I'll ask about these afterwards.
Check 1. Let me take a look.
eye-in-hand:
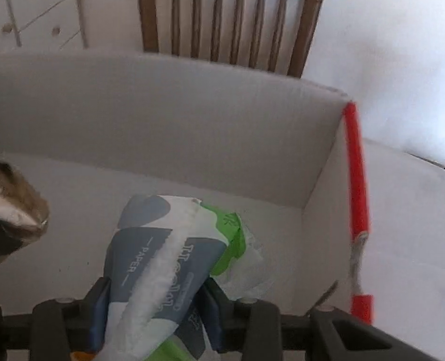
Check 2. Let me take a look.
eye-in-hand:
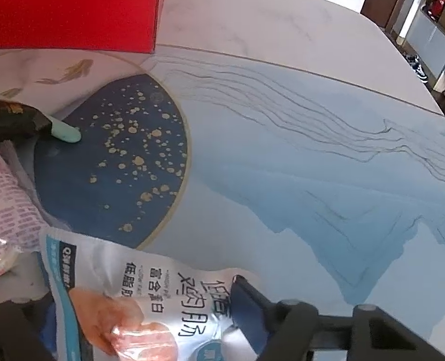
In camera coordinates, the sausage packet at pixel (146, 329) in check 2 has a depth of 4 inches.
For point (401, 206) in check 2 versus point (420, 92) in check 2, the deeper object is point (420, 92) in check 2.
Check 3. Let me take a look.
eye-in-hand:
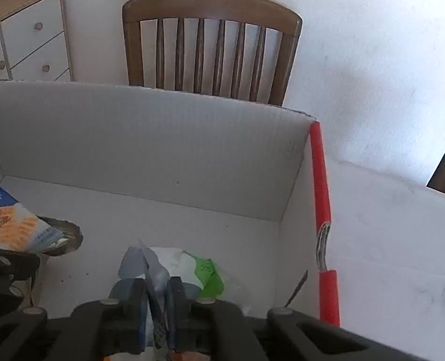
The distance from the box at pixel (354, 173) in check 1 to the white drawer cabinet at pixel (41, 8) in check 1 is 35 inches.
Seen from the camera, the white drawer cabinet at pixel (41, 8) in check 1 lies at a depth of 29 inches.
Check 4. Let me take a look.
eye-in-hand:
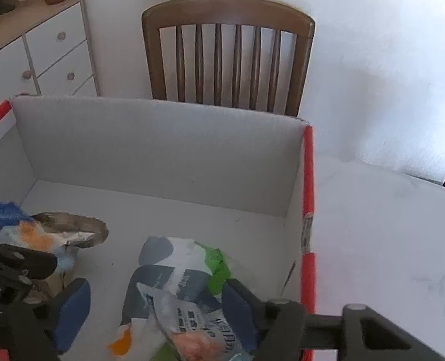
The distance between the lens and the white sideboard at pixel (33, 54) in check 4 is 30 inches.
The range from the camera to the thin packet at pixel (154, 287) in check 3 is 5 inches.
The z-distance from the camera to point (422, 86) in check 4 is 36 inches.
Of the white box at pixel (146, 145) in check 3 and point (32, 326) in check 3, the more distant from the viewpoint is the white box at pixel (146, 145) in check 3.
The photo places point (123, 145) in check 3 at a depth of 10 inches.
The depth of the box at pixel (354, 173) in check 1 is 6 inches.
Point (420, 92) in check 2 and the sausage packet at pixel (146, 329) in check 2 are 17 inches apart.
